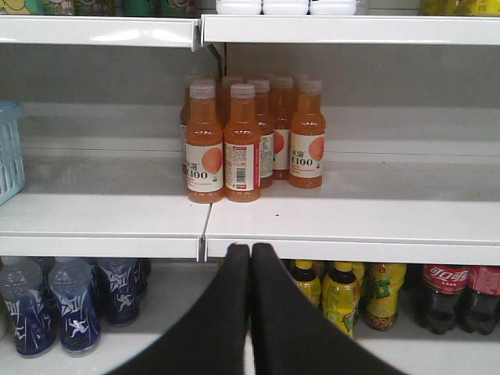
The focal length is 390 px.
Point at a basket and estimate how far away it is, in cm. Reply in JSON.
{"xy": [12, 183], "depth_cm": 67.4}
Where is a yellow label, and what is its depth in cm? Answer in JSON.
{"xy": [341, 297], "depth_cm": 67.4}
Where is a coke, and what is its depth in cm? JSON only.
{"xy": [443, 280], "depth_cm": 74.2}
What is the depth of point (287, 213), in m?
0.638
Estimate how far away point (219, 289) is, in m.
0.088
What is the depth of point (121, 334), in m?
0.784
